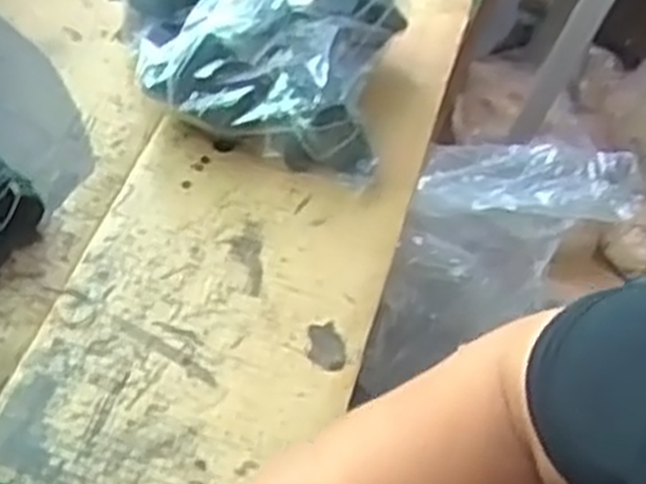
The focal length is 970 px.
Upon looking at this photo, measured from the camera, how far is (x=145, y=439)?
55.4 cm

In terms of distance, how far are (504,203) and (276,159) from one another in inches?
6.88

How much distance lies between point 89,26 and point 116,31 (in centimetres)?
3.4

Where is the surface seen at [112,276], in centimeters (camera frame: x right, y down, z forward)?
(-13.8, 2.2, 62.7)

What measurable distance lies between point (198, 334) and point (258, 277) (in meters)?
0.061

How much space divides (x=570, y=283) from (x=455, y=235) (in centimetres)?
105.9

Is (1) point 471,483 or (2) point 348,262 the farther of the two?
(2) point 348,262

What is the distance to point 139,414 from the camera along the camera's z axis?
564mm

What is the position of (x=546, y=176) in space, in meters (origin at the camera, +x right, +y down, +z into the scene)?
(0.164, -0.048, 0.778)

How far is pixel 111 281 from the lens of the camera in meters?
0.625

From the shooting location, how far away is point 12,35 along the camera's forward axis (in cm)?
76.2

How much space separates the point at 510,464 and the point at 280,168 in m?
0.359

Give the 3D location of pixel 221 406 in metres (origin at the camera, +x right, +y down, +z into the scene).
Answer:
(-0.061, 0.098, 0.578)

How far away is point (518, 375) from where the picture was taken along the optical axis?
41.0cm

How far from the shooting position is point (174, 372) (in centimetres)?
58.9

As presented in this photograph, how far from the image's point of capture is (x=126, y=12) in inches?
31.31

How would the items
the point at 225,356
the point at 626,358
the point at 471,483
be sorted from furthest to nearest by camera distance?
the point at 225,356 > the point at 471,483 > the point at 626,358

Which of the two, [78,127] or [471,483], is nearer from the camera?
[471,483]

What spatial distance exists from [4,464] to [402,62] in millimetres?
471

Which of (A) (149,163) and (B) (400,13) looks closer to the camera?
(A) (149,163)

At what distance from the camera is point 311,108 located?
0.691 metres

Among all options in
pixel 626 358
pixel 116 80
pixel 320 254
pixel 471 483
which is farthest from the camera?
pixel 116 80

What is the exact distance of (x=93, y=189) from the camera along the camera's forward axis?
26.52 inches
